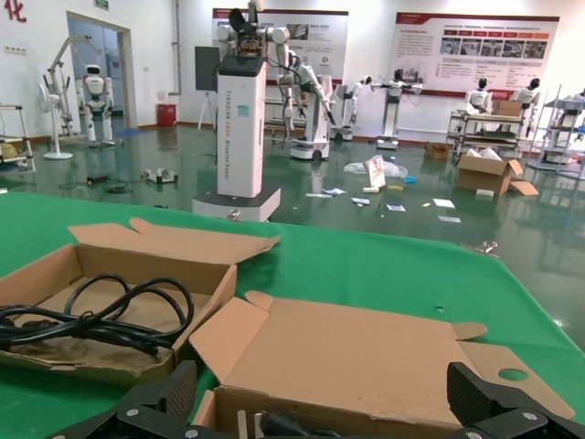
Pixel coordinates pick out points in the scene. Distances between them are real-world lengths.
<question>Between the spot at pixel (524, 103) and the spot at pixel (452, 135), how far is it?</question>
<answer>104.9 cm</answer>
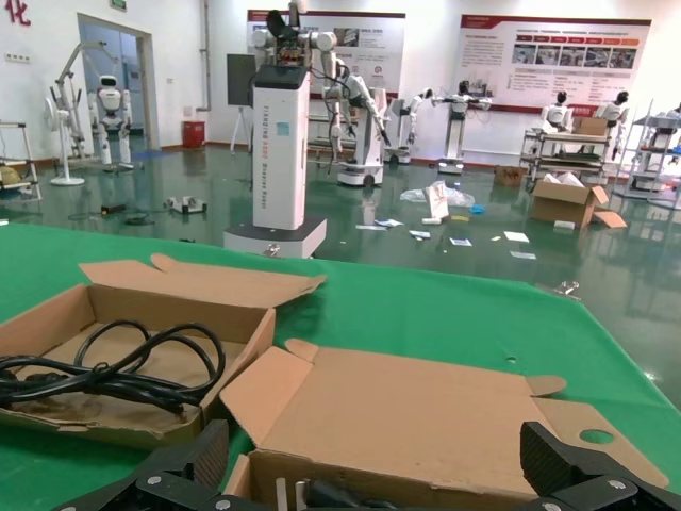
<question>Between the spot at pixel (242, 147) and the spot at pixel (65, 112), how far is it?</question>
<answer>266.0 cm</answer>
